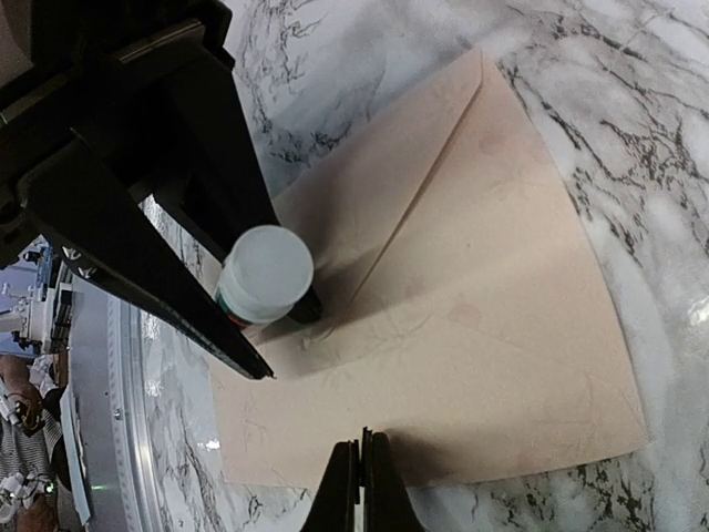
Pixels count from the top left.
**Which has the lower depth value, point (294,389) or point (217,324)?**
Point (217,324)

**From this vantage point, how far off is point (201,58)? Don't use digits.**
Nine centimetres

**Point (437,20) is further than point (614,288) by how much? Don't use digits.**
Four centimetres

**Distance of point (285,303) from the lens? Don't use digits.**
Eight centimetres

